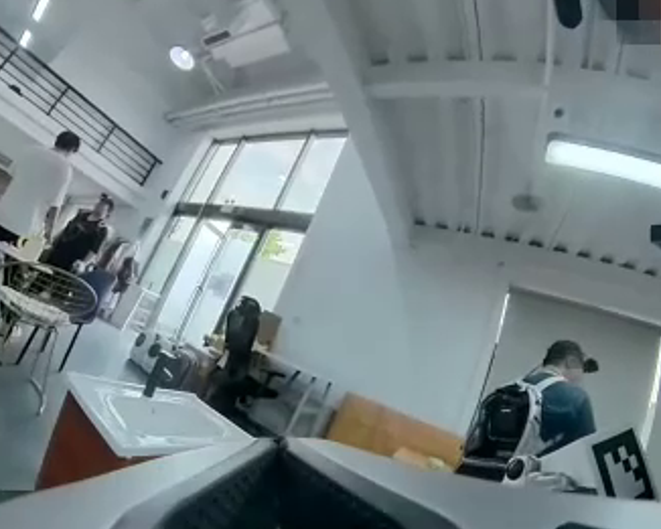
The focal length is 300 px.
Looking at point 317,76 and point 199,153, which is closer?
point 317,76

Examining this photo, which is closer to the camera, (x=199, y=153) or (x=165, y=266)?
(x=165, y=266)

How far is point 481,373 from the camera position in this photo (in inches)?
106.97

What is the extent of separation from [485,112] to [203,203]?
488.4 centimetres

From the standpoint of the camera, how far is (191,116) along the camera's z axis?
577.4 cm

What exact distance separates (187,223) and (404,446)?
5.01m

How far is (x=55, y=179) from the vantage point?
1.64m

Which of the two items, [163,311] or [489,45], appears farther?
[163,311]

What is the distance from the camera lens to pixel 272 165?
5250 millimetres

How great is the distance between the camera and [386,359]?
3.04 meters

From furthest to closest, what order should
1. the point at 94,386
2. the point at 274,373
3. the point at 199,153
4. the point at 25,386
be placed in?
1. the point at 199,153
2. the point at 274,373
3. the point at 25,386
4. the point at 94,386

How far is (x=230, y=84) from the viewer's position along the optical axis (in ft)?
17.65

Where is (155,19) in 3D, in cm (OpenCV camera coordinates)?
(-290.9, -452.4, 416.7)

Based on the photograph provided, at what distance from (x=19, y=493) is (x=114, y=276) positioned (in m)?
1.76

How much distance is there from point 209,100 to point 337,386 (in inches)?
229.84

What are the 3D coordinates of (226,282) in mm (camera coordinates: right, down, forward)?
(-1573, 268, 4451)

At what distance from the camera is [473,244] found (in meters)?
3.24

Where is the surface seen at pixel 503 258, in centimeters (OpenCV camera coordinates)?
(179.8, -8.0, 307.4)

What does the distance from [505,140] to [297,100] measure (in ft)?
12.30

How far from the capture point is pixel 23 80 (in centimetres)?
327.0

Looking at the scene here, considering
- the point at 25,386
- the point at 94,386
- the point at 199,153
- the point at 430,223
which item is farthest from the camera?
the point at 199,153

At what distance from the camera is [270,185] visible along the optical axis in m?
5.05

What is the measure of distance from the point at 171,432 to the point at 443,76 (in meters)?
2.17
